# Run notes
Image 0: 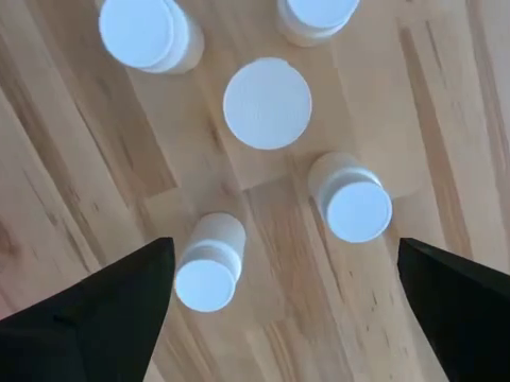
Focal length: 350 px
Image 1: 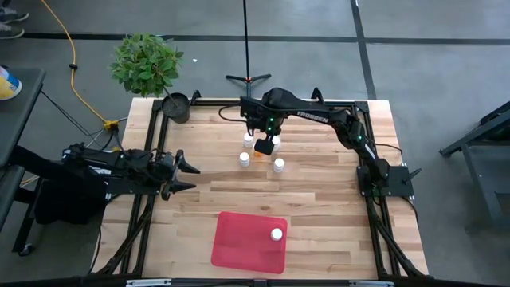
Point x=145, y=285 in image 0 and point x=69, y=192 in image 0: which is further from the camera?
point x=69, y=192 in image 0
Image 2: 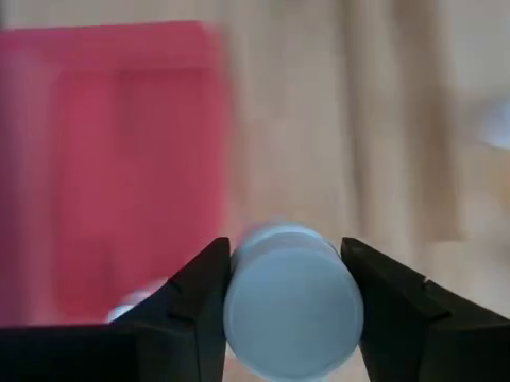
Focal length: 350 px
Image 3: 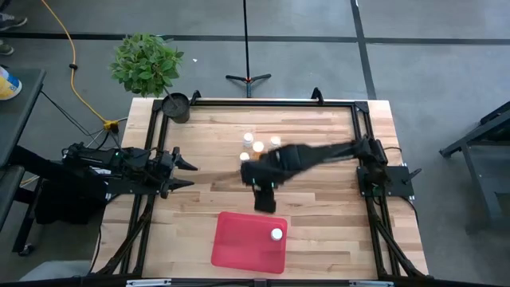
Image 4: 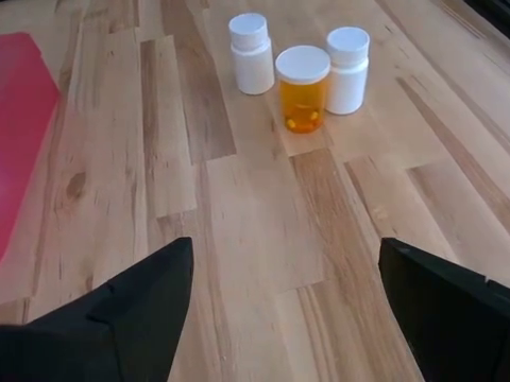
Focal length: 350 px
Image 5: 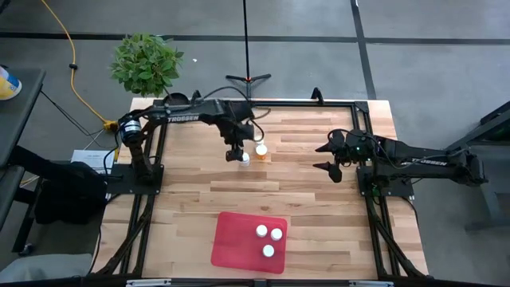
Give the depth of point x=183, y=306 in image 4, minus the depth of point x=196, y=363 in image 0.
-0.215 m
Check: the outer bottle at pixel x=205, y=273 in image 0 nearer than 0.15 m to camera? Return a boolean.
false
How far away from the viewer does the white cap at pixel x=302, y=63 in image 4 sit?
0.284 m
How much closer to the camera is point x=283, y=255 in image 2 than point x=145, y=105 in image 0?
0.157 m
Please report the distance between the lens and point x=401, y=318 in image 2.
0.068 m
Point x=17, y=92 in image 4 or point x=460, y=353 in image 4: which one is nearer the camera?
point x=460, y=353 in image 4
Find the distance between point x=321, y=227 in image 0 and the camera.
0.265 m
